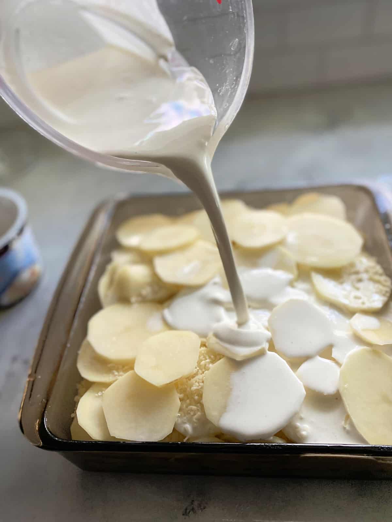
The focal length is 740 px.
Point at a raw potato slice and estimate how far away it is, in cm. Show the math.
Position in the image: (252, 395)
Endpoints: (203, 401), (304, 390)
Apparent span = sqrt((304 - 203)**2 + (401 - 390)**2) = 102 px
Real span ~ 6.0 cm
Distance = focal length * real span / apparent span = 740 * 6.0 / 102 = 43.5 cm
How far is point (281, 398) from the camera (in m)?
0.430
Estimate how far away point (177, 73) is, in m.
0.456
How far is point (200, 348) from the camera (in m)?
0.472
